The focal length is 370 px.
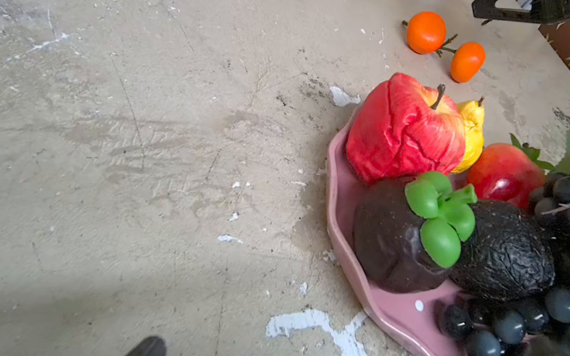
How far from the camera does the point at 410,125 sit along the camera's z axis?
20.3 centimetres

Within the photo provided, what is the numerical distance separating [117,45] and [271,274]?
6.53 inches

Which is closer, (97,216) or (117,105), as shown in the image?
(97,216)

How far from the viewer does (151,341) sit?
99 mm

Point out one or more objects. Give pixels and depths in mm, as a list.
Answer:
- pink scalloped bowl [390, 310]: 208 mm

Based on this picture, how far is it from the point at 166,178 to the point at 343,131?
11.1cm

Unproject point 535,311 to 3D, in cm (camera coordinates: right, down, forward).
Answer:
(14.3, 7.2, 19.3)

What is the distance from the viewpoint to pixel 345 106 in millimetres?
300

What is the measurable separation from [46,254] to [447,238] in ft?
0.591

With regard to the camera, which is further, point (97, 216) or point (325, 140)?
point (325, 140)

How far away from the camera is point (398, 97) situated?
8.28 inches

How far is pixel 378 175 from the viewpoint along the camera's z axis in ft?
0.726

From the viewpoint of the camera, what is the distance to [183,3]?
29.1 cm

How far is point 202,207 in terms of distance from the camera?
0.214 m

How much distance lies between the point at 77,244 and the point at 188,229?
0.047m

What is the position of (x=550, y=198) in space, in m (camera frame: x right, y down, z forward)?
(0.169, 0.013, 0.210)

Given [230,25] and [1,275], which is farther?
[230,25]

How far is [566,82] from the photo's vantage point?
21.36 inches
